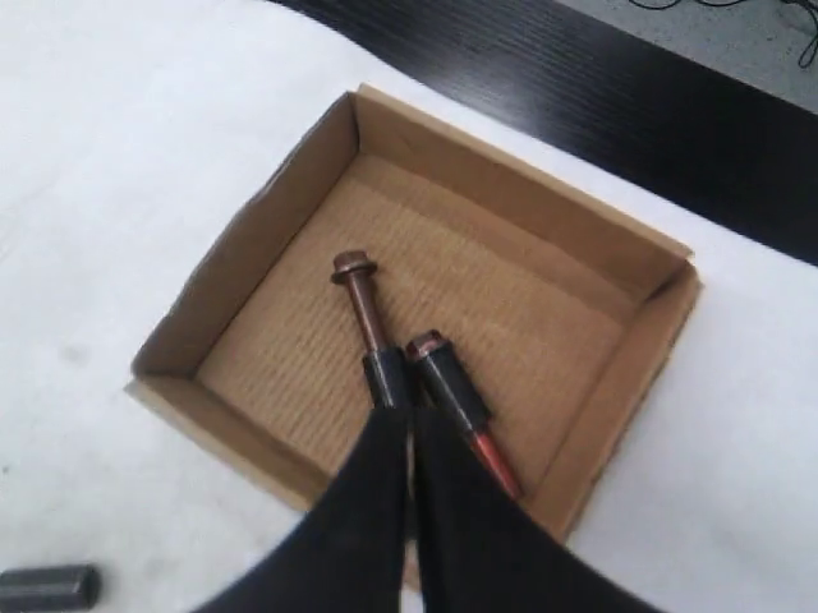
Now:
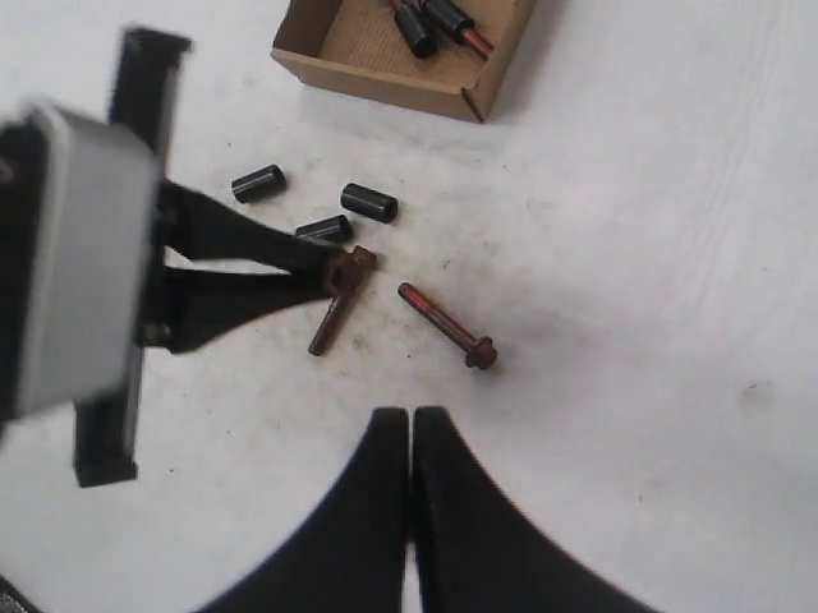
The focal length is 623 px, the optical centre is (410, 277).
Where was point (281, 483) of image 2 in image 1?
out of view
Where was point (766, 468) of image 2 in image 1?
out of view
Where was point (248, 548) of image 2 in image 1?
out of view
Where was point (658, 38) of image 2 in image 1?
[742, 542]
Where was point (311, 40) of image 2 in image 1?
[219, 336]
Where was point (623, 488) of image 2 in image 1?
out of view
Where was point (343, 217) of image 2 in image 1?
out of view
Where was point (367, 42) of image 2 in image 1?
[310, 365]
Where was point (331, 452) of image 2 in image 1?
out of view
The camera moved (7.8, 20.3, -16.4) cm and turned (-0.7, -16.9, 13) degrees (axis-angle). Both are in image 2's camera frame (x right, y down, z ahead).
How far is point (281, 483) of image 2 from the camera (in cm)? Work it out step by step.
In image 1: out of view, so can't triangulate
Estimated depth ≈ 38.1 cm
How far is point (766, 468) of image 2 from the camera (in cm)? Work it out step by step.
In image 1: out of view, so can't triangulate
Estimated depth ≈ 29.1 cm
